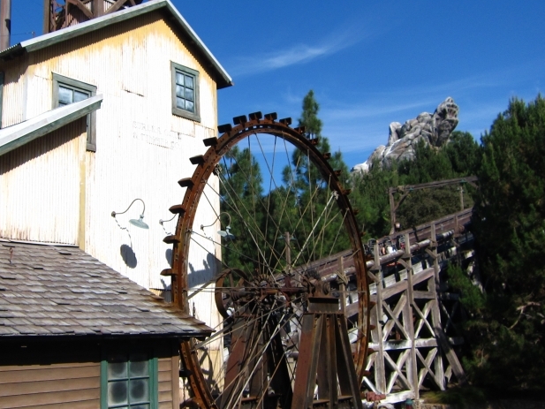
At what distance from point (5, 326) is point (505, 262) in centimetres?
1757

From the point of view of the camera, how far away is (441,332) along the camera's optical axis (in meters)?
23.4

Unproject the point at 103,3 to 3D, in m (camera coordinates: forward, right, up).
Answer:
(16.72, -3.86, 4.61)

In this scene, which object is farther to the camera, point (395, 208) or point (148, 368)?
point (395, 208)

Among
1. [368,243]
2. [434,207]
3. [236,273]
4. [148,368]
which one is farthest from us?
[434,207]

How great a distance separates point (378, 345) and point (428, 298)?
3.42 m

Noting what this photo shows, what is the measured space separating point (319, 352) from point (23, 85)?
670cm

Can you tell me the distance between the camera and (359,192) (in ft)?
132

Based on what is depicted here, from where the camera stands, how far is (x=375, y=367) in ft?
68.0

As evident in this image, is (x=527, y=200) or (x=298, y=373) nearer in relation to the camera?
(x=298, y=373)

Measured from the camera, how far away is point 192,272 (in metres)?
14.6

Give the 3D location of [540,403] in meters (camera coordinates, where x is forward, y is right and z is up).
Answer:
(21.59, 7.41, -5.52)

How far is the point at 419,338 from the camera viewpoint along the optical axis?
2423 cm

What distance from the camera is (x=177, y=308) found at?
1031cm

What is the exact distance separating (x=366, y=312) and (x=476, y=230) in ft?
34.5

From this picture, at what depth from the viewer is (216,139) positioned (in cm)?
1254

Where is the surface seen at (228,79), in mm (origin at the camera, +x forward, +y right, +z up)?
(16376, -976, 2769)

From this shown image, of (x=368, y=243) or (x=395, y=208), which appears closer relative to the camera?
(x=368, y=243)

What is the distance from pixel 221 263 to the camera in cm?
1532

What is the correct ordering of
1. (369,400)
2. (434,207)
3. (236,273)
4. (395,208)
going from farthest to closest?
(434,207)
(395,208)
(369,400)
(236,273)

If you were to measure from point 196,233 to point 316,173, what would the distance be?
7.83m

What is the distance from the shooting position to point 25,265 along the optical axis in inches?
370

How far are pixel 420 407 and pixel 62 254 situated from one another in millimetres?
14096
